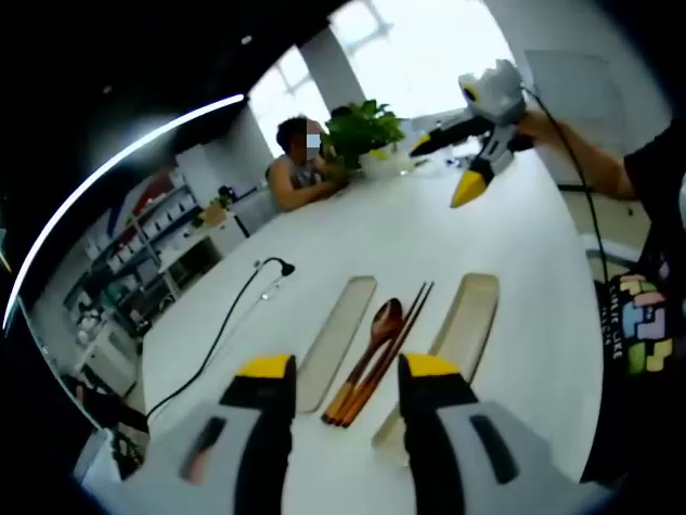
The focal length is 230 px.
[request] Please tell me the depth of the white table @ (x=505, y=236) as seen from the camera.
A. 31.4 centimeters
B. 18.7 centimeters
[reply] A
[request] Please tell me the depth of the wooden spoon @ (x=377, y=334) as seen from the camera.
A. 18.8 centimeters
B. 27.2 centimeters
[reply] B
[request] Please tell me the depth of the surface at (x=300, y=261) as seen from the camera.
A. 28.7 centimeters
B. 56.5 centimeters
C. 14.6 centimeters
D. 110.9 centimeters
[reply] B
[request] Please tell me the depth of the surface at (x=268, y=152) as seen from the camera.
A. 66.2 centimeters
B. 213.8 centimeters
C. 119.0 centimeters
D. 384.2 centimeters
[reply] D
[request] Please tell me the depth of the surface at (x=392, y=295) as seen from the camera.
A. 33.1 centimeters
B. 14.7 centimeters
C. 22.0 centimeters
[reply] A
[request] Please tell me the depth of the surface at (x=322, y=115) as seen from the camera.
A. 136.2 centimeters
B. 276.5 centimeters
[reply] B
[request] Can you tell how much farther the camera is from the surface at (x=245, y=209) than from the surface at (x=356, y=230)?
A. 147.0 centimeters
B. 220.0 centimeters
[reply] A
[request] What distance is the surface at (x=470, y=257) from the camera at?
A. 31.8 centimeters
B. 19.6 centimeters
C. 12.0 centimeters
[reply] A
